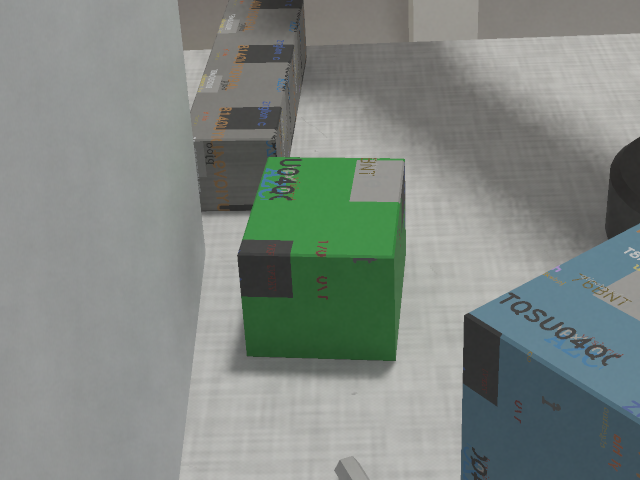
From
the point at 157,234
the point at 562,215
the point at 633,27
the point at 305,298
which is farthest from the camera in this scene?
the point at 633,27

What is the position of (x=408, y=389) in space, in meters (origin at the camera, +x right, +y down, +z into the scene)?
(0.034, 0.057, 0.467)

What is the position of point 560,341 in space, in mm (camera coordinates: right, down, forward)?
(56, 24, 283)

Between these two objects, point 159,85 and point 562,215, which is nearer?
point 159,85

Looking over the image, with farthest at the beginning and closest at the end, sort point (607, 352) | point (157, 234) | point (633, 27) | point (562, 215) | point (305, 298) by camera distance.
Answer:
1. point (633, 27)
2. point (562, 215)
3. point (305, 298)
4. point (157, 234)
5. point (607, 352)

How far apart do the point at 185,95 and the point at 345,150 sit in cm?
14.9

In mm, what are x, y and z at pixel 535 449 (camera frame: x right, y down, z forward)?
(51, 50, 291)

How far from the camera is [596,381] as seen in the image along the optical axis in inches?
10.61

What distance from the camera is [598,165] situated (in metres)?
0.61

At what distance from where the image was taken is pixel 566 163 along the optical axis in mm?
616

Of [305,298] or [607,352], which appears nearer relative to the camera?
[607,352]

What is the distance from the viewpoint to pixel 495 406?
298mm

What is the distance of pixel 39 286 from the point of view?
0.783 ft

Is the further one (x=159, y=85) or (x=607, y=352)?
(x=159, y=85)

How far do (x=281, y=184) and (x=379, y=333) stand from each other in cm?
7.9

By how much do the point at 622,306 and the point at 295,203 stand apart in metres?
0.22

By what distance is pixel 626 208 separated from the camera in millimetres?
519

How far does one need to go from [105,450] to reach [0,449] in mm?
93

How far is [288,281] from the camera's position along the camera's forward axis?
0.47 metres

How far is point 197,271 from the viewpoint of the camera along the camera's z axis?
0.52 metres

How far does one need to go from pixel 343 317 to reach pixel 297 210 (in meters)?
0.05

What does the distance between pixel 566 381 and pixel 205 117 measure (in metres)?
0.35

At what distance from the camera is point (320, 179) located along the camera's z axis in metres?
0.51
